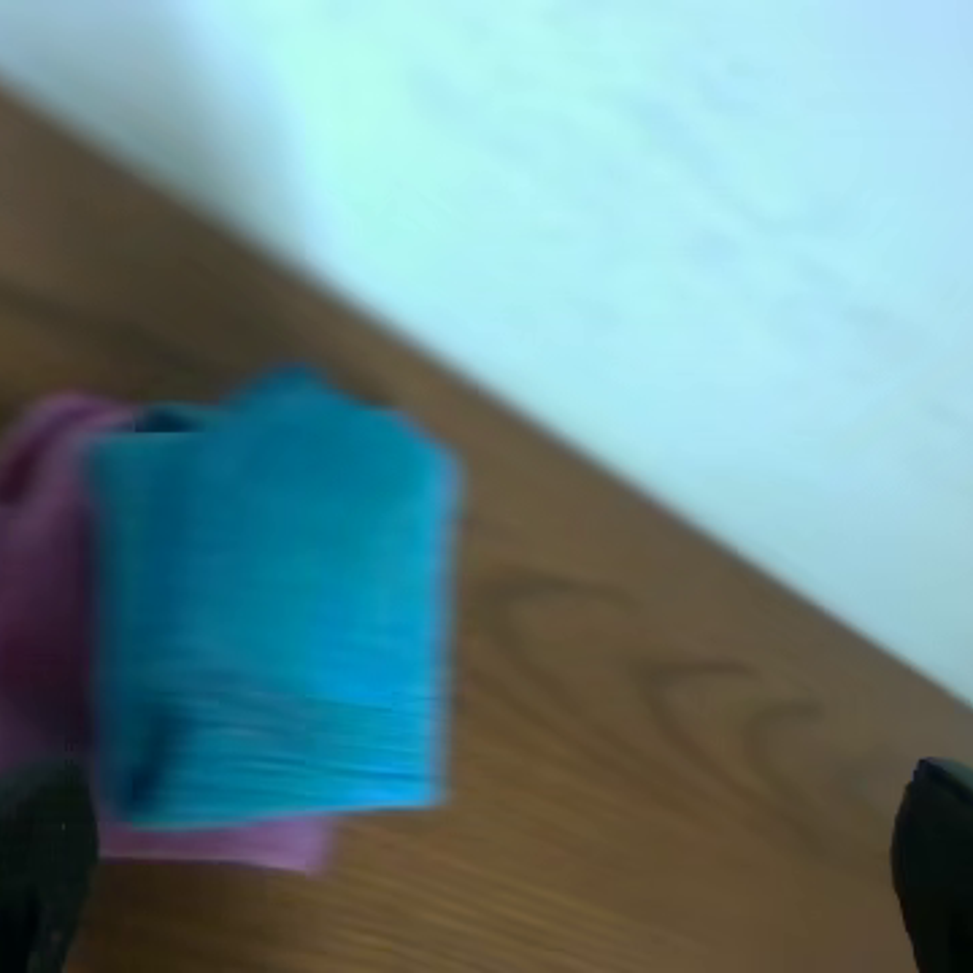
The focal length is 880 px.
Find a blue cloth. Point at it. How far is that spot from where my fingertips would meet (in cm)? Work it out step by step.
Where the fingertips would meet: at (476, 799), depth: about 9.5 cm
Blue cloth: at (271, 495), depth: about 26.0 cm
Ahead = object depth - fingertip depth = 26.0 - 9.5 = 16.5 cm
Right of the fingertips: about -6.2 cm
Down from the fingertips: about -3.2 cm
Distance = sqrt(ahead^2 + right^2 + down^2) = sqrt(16.5^2 + (-6.2)^2 + (-3.2)^2) = 17.9 cm
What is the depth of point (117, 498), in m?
0.231
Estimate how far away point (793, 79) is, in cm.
32.1
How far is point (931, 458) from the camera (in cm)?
49.5
